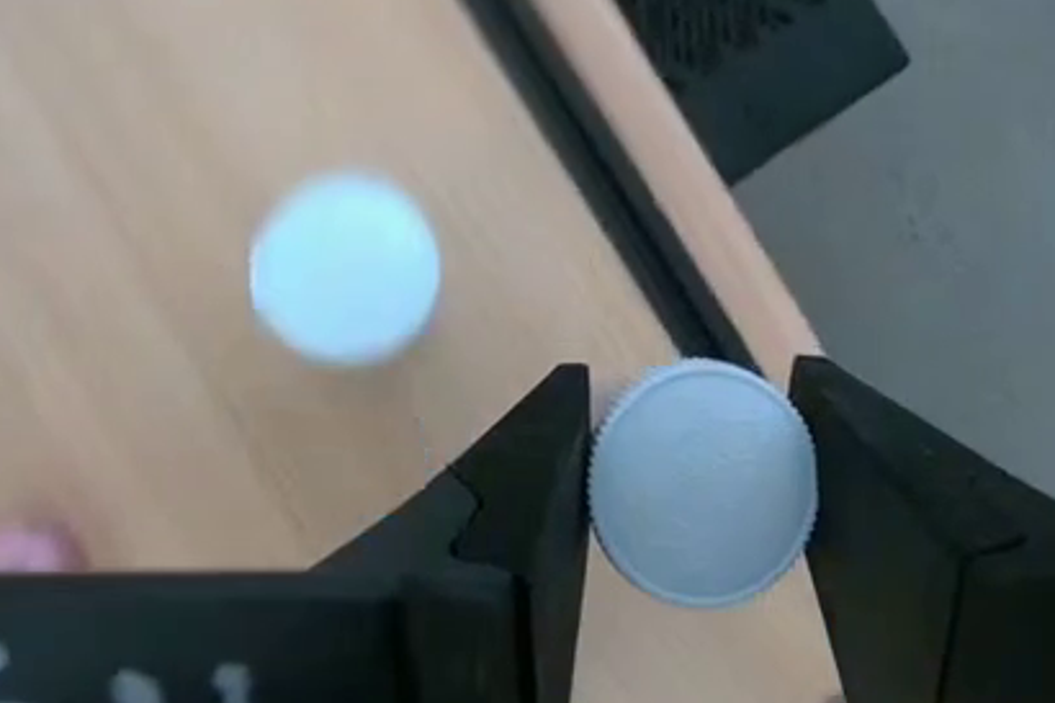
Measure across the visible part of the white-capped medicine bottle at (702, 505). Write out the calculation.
Real size ≈ 2.6 cm
Edges: (702, 359), (702, 606)
Size in the image = 606 - 359 = 247 px
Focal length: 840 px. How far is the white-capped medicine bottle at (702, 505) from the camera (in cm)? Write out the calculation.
Distance = focal length × real size / size in the image = 840 × 2.6 / 247 = 8.8 cm
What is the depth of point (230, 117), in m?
0.174
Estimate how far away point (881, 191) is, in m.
1.155
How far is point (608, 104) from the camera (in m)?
0.222
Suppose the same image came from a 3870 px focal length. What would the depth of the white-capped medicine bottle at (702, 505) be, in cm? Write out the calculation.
Distance = focal length × real size / size in the image = 3870 × 2.6 / 247 = 40.7 cm
